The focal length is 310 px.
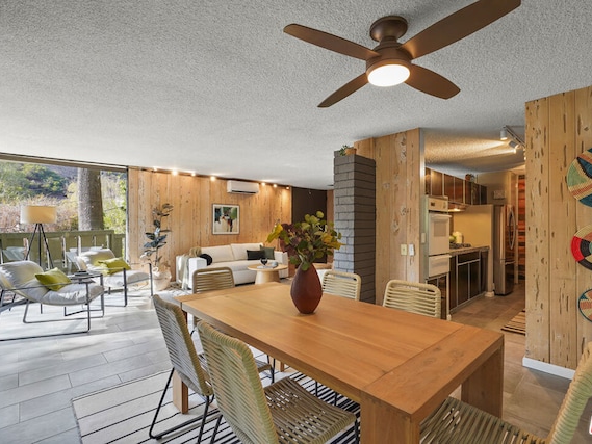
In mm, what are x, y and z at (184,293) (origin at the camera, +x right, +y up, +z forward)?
(-2002, -1297, 5621)

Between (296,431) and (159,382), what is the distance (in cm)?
175

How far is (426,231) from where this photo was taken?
3.52 meters

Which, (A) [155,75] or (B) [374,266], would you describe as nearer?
(A) [155,75]

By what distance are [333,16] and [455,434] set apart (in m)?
2.06

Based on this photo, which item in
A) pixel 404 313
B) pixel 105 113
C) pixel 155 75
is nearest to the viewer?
pixel 404 313

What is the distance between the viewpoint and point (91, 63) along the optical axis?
2157mm

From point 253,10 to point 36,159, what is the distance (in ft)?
17.7

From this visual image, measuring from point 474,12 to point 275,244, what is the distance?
24.0ft

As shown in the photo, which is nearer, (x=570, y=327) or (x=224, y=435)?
(x=224, y=435)

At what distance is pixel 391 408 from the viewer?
914mm

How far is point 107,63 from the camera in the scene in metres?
2.15

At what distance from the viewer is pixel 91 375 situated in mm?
2654

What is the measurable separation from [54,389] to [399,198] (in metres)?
3.67

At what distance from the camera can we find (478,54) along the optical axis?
194 cm

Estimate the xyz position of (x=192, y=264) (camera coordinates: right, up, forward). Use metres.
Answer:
(-1.96, -0.81, 5.94)

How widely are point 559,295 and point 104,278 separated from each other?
579 centimetres

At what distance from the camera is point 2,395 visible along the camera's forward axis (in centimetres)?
237

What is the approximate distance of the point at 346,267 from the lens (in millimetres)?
3576

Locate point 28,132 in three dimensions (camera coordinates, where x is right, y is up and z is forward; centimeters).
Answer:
(-319, 107, 379)

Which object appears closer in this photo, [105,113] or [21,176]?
[105,113]

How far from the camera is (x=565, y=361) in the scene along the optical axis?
2509mm

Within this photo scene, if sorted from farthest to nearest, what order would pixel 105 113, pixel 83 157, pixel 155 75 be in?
pixel 83 157, pixel 105 113, pixel 155 75
